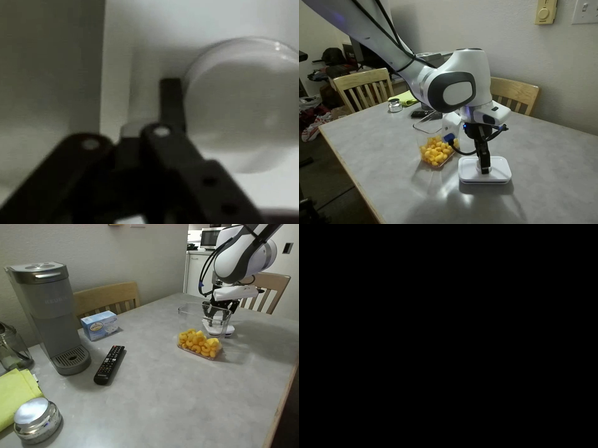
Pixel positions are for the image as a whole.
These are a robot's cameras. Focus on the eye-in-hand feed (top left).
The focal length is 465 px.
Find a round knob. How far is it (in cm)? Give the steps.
Position in the image: (251, 111)
Endpoints: (213, 45), (285, 157)
Apparent size = sqrt((285 - 213)^2 + (157 - 45)^2) = 133 px
Actual size ≈ 4.9 cm
Distance from the camera = focal length * actual size / apparent size = 465 * 4.9 / 133 = 17.1 cm
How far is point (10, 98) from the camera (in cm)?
21.8
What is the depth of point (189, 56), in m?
0.174
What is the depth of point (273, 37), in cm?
17.2
